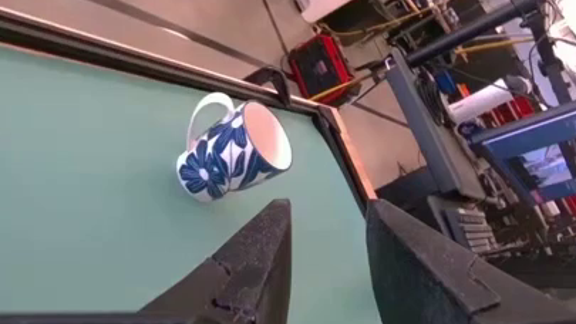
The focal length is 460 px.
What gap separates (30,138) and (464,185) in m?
1.116

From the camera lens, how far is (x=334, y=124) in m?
0.971

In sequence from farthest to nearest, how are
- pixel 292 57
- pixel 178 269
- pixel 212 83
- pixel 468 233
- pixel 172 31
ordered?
pixel 292 57 → pixel 172 31 → pixel 468 233 → pixel 212 83 → pixel 178 269

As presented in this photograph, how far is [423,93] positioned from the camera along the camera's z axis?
1.308m

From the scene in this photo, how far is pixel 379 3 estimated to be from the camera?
4524 mm

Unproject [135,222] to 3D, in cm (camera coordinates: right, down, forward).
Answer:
(-14.1, 5.6, 43.0)

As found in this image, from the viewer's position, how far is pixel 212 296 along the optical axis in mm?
63

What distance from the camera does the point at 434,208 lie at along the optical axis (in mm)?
1187

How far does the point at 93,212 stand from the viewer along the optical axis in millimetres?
396

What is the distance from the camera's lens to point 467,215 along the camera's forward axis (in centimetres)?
128.7

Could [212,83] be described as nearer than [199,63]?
Yes

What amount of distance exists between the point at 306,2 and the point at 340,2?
329mm

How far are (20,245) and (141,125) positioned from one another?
0.193 m

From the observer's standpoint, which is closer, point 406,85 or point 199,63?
point 406,85

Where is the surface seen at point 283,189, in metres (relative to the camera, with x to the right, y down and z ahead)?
(-0.006, 0.040, 0.687)

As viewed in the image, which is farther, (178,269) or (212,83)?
(212,83)

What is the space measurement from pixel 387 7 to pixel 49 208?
15.871 ft

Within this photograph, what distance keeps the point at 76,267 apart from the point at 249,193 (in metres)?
0.275

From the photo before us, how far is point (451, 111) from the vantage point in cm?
150.0

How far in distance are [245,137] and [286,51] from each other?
3.075 meters

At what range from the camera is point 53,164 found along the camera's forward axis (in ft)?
1.261

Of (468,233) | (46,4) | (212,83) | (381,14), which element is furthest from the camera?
(381,14)

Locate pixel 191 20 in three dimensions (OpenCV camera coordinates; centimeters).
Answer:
(-52.8, -77.4, 247.6)
